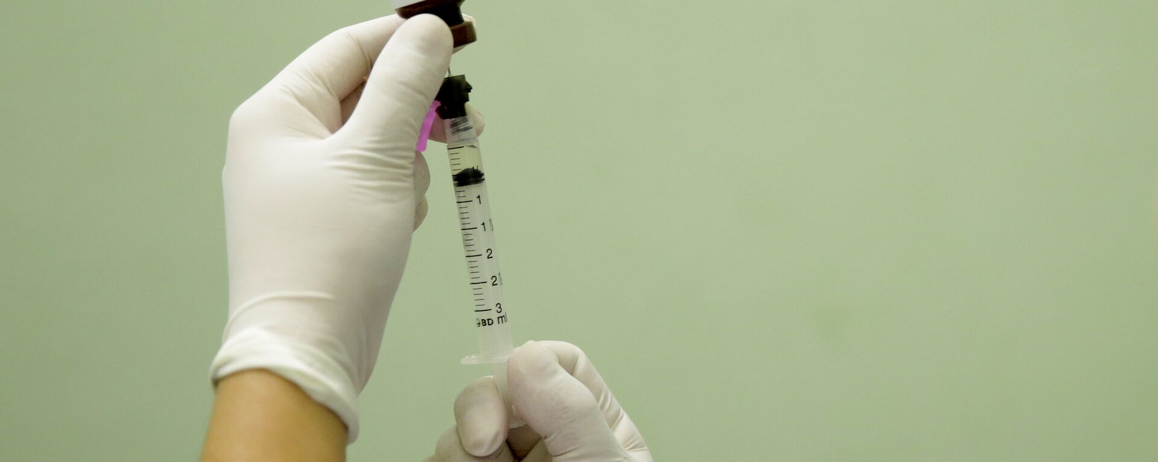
Compare the point at x=294, y=308 with the syringe @ x=475, y=232: which one is closer to the camera?
the point at x=294, y=308
Tell me the distance between the white latex glove @ x=329, y=206 and the syringe @ x=475, y=232. In cm, please. No need to be exact. Spell it out.
five centimetres
From this vantage point, how far off is the white latex glove @ x=329, y=206? In cm, please. No need to be exact. Spell it out.
thirty-one centimetres
At what distance from the camera does the point at x=155, y=219 appear? In cm, please. No need to be exact. Spell it out.
forty-eight centimetres
Looking at this photo, what's the depth of the point at x=88, y=4? In cm, please. No need to be exact. Spell it out.
forty-eight centimetres
Estimate the distance between the camera and the point at x=182, y=23. In cm, please. No need to be exact. Spell it out.
forty-eight centimetres
Measure how far the point at x=182, y=23 and the point at x=294, y=308 are from each other. In cm, please. No need to be exact. Spell it out.
twenty-three centimetres
